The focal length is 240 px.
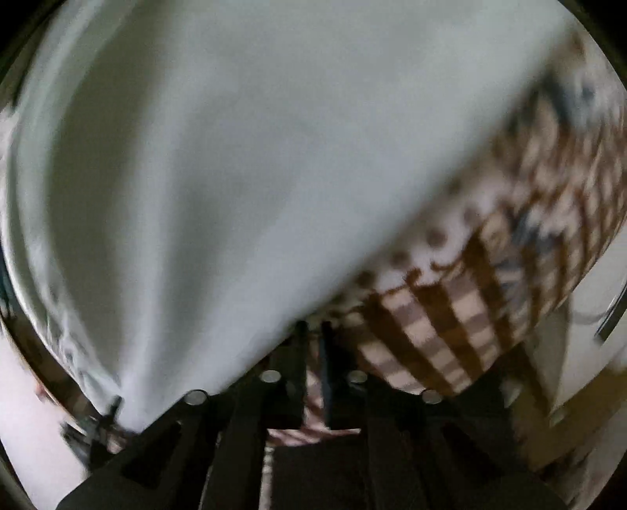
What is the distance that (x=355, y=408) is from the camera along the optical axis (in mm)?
69

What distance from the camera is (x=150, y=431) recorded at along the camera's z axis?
0.172 ft

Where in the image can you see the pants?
(235,177)

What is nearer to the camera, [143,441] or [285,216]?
[143,441]

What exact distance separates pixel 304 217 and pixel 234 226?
28 mm

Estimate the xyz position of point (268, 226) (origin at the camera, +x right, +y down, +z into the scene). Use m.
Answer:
(-0.017, -0.017, 0.090)

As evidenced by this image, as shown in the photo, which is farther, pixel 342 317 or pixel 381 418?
pixel 342 317

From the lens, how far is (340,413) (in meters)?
0.07

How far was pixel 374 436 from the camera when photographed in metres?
0.05

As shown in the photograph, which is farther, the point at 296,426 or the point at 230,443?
the point at 296,426

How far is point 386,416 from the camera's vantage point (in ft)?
0.20

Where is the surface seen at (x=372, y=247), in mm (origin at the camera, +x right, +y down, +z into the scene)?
(23, -9, 91)

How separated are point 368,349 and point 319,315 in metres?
0.03

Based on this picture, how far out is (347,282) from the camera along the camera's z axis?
0.324ft

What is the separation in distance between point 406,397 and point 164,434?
0.08 metres

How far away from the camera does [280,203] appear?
0.282 ft

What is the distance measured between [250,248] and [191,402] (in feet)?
0.21

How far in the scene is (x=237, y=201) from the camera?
0.09 m
